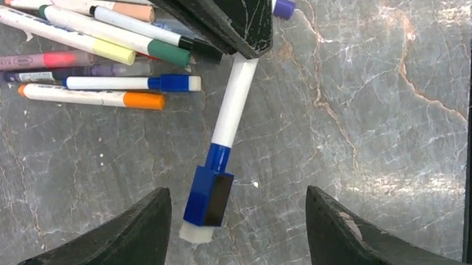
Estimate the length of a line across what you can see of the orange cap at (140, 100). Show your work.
Physical size ≈ 3.3 cm
Endpoints: (123, 99), (164, 102)
Size in pixels = √((164 - 123)² + (102 - 99)²) = 41 px
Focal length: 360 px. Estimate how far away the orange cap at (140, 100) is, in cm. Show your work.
Distance from the camera = focal length · physical size / size in pixels = 360 · 3.3 / 41 = 29.0 cm
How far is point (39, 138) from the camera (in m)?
0.303
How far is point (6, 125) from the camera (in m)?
0.305
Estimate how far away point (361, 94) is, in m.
0.268
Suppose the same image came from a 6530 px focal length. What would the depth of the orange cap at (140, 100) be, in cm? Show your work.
Distance from the camera = focal length · physical size / size in pixels = 6530 · 3.3 / 41 = 525.6 cm
